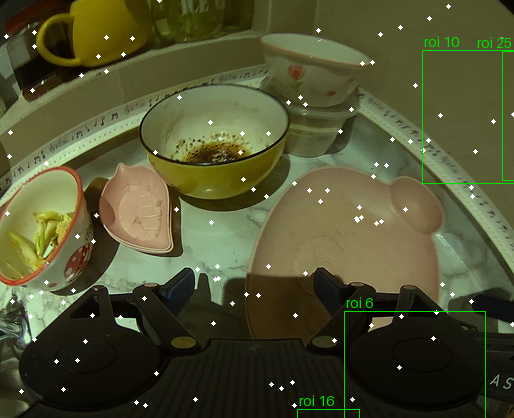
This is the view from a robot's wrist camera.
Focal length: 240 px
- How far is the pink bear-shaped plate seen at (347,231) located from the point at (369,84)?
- about 18.6 centimeters
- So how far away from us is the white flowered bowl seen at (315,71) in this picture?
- about 17.8 centimeters
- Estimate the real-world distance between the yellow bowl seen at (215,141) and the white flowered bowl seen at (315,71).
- about 13.3 centimeters
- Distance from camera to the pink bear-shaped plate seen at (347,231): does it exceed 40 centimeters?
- nope
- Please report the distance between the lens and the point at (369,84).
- about 24.2 centimeters
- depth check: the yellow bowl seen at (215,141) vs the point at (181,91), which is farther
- the yellow bowl seen at (215,141)
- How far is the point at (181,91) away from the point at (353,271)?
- about 24.2 centimeters
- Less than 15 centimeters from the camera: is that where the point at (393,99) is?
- nope
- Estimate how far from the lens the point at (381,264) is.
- about 20.1 centimeters
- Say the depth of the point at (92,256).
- about 19.0 centimeters
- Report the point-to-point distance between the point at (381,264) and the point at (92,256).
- about 27.4 centimeters
